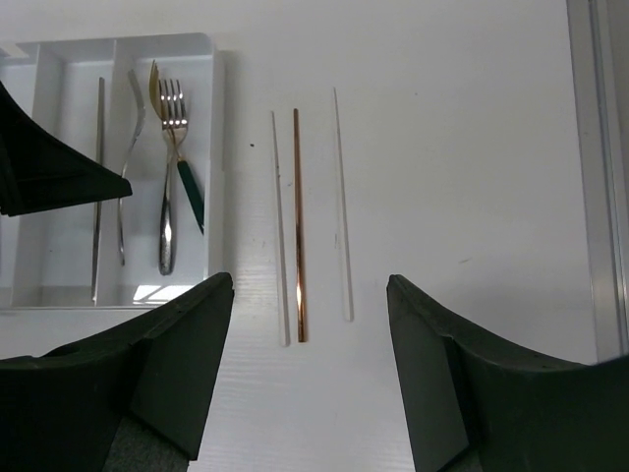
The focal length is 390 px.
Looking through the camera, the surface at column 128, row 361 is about 72 mm away.
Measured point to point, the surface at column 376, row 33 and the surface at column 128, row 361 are 411 mm apart.
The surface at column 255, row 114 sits 394 mm from the camera.
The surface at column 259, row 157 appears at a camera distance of 387 mm.
